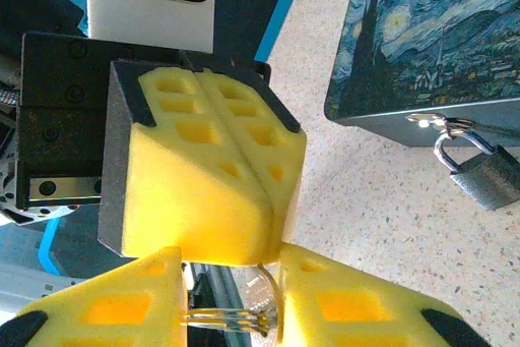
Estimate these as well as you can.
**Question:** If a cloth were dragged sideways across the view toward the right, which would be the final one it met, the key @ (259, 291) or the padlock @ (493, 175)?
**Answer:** the padlock

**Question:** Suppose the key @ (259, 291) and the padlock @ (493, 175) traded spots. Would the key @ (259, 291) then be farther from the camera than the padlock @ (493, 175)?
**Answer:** yes

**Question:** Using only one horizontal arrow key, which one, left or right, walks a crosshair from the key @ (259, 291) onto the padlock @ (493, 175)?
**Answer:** right

